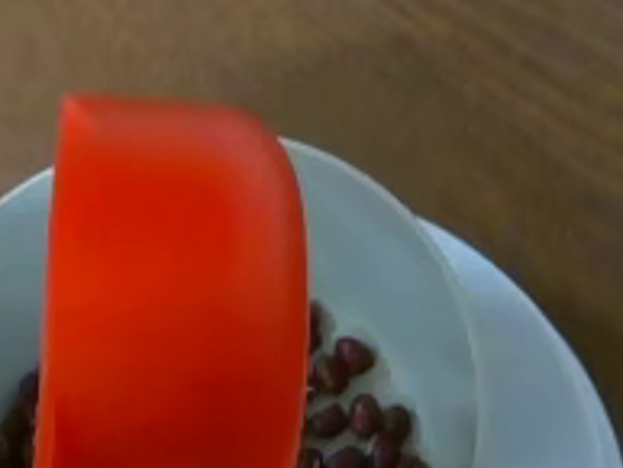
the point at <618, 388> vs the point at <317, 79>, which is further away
point at <317, 79>
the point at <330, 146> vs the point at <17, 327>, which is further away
point at <330, 146>
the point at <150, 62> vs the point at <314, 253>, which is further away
point at <150, 62>
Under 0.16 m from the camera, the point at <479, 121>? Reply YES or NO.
NO.
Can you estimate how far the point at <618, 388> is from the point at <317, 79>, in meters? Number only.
0.123
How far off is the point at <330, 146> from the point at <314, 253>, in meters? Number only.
0.089
